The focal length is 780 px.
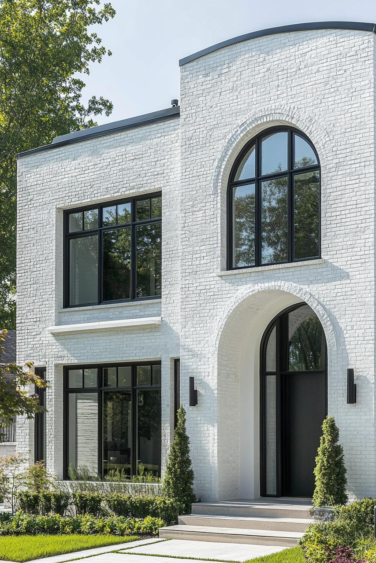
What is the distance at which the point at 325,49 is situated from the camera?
1486 cm

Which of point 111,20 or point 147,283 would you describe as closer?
point 147,283

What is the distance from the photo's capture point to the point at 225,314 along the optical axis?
1555 cm

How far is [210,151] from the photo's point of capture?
16.3m

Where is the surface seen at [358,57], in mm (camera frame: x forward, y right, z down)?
(14410, 3146, -4148)

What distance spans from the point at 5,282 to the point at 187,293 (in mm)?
19721

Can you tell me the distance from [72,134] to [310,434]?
928cm

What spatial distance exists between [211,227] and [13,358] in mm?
14630

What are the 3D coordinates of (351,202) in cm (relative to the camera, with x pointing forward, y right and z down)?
(1418, 299, -144)

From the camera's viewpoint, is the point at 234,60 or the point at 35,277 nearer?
the point at 234,60

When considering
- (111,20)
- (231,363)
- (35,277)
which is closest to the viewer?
(231,363)

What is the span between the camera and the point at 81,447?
18161 mm

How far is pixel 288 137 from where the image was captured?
15461 millimetres

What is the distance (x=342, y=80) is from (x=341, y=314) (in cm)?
440

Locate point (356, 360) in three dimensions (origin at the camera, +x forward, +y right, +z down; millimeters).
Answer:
(13708, 2972, 1397)

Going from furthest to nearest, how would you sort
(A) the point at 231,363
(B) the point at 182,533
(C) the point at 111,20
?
(C) the point at 111,20, (A) the point at 231,363, (B) the point at 182,533

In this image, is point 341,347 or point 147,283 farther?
point 147,283

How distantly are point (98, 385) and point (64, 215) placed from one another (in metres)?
4.42

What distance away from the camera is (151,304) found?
680 inches

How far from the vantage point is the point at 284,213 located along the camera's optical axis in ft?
50.2

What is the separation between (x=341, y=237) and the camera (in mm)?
14206

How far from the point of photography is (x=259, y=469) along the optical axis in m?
16.0

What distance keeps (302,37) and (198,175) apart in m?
3.45
